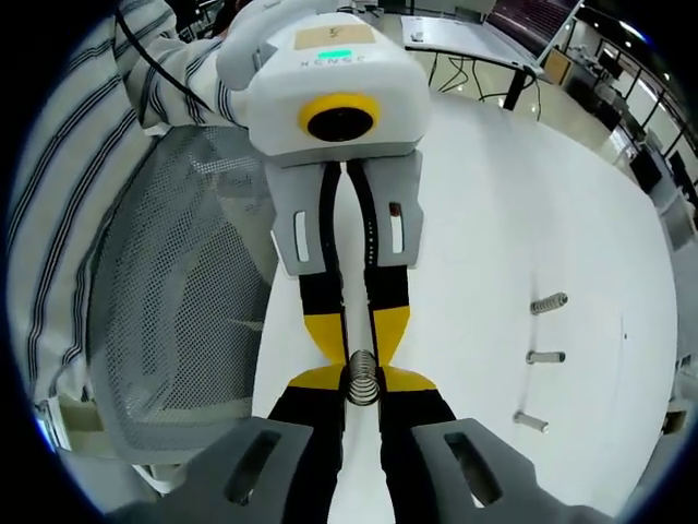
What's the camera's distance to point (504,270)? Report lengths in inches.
The camera is 9.4 in from point (504,270).
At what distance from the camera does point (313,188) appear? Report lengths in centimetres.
About 11.2 cm from the camera.
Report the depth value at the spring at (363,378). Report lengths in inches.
Roughly 4.2 in from the viewpoint.
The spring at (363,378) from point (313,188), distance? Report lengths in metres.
It comes to 0.100 m.
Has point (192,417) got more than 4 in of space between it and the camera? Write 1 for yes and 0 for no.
1
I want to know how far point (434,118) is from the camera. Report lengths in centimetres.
Approximately 33.7 cm.
